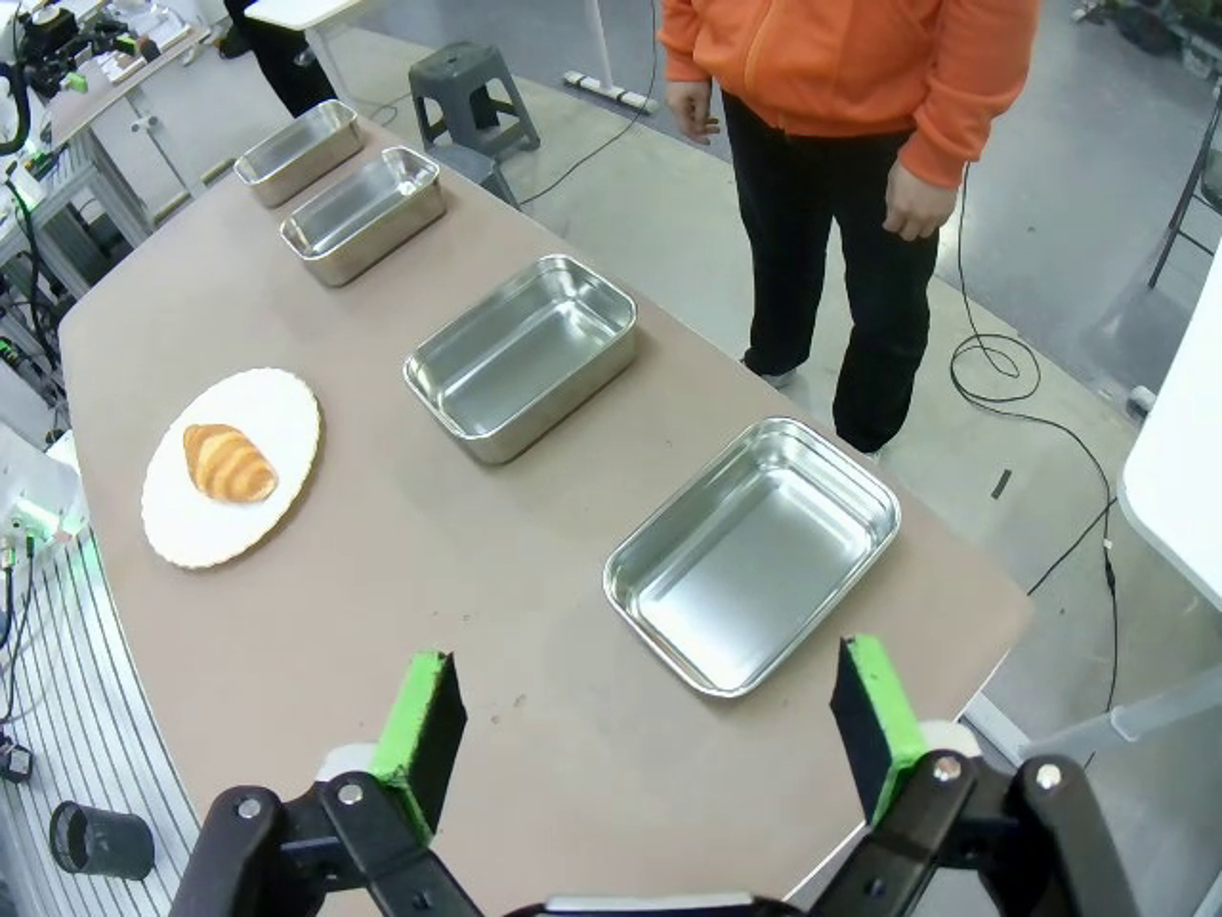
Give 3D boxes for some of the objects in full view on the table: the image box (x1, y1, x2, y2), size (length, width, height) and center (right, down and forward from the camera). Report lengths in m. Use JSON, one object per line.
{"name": "silver metal tray", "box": [603, 418, 901, 697], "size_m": [0.180, 0.122, 0.043], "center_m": [0.097, 0.065, 0.458]}
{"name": "silver metal tray", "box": [405, 256, 636, 464], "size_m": [0.184, 0.139, 0.051], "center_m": [-0.069, -0.086, 0.577]}

